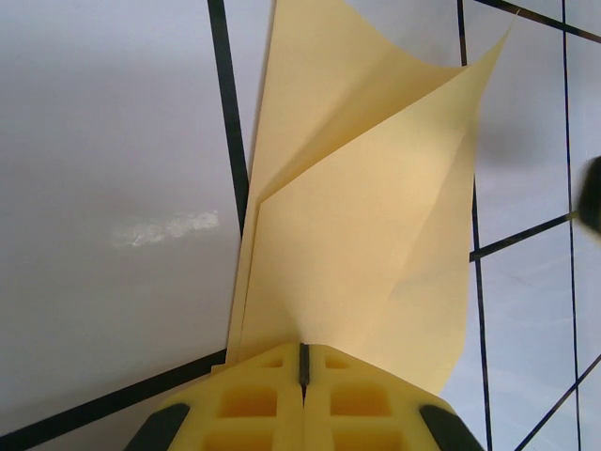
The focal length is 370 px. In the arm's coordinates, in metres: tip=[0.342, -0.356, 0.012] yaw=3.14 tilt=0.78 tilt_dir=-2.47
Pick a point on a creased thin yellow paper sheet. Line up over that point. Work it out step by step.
Creased thin yellow paper sheet: at (353, 263)
Where the gripper would land: (295, 358)
Gap right in the image ≈ 0.019 m
Gap up in the image ≈ 0.024 m
Image right, in the arm's axes = (cos(yaw), sin(yaw)) = (cos(3.14), sin(3.14)) = (-1.000, 0.002)
Image up, in the arm's axes = (-sin(yaw), cos(yaw)) = (-0.002, -1.000)
Move = gap right · image right + gap up · image up = 0.019 · (-1.000, 0.002) + 0.024 · (-0.002, -1.000) = (-0.019, -0.024) m
Goal = tip + move = (0.342, -0.356) + (-0.019, -0.024) = (0.323, -0.380) m
Length of the move = √((-0.019)² + (-0.024)²) = 0.031 m
Lined up before moving (within 0.02 m)? 0.031 ≥ 0.02, so no
